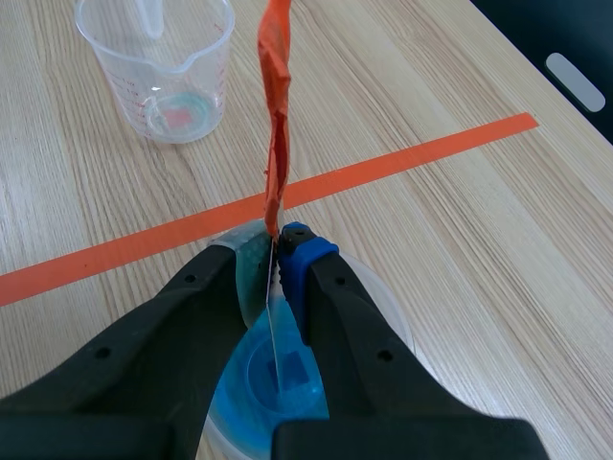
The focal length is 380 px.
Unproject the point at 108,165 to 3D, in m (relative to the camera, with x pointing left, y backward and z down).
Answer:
(0.151, -0.275, -0.046)

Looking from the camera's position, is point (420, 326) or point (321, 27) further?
point (321, 27)

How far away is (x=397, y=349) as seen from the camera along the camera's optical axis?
0.221ft

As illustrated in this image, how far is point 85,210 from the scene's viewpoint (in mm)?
256

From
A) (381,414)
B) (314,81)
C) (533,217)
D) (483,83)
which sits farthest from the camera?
(483,83)

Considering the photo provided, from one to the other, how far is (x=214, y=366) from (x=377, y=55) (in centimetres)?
36.8

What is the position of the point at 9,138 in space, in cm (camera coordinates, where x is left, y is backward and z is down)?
(22.3, -27.2, -6.6)

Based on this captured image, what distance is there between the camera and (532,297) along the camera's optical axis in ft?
0.921

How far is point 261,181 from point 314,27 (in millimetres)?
201

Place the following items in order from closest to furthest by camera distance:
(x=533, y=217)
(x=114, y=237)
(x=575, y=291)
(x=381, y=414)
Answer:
(x=381, y=414) → (x=114, y=237) → (x=575, y=291) → (x=533, y=217)

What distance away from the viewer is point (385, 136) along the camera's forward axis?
331mm

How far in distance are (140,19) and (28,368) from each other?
253 millimetres

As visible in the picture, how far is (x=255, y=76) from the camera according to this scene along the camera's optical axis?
0.340 meters

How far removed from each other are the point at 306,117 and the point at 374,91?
0.256 feet

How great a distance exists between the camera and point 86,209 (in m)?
0.257

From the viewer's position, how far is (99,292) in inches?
9.18

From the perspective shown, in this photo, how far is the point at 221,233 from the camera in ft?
0.873

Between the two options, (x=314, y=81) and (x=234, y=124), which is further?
(x=314, y=81)

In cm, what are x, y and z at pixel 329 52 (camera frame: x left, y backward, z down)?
(-1.6, -37.1, -17.5)

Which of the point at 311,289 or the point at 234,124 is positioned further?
the point at 234,124

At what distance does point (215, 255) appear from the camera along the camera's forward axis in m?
0.099

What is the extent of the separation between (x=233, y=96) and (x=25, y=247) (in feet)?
0.632

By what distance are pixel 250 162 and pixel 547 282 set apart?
25.0 cm
